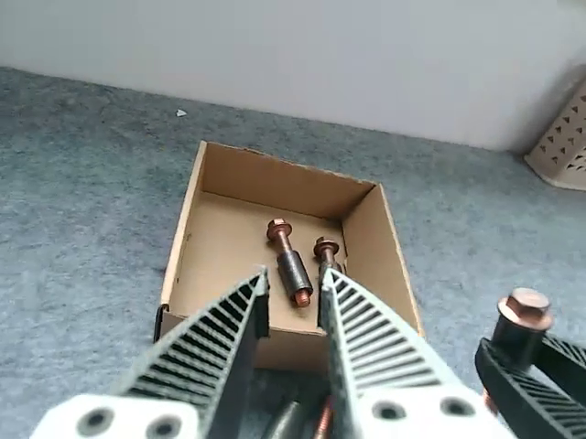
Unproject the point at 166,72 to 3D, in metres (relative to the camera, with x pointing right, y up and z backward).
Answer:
(-0.131, 0.152, -0.430)

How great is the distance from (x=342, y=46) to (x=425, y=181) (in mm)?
179

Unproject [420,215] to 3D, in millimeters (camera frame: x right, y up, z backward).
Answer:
(133, 4, -430)

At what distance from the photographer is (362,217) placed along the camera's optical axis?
1.149ft

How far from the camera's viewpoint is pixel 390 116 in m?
0.529

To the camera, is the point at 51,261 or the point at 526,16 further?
the point at 526,16

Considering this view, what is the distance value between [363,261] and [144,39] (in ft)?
0.980

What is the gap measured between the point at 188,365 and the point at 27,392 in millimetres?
176

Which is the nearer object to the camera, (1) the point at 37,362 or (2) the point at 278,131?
(1) the point at 37,362

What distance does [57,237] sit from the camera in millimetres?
281

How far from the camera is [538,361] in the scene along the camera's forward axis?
0.606 feet

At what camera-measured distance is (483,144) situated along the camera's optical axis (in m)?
0.599

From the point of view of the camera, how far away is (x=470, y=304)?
35.6cm

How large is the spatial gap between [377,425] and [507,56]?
545 mm

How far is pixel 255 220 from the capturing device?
13.68 inches

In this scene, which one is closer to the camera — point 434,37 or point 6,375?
point 6,375

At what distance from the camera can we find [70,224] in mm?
293

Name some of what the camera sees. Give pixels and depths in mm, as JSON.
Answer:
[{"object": "pale wall", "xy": [366, 56], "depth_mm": 462}]
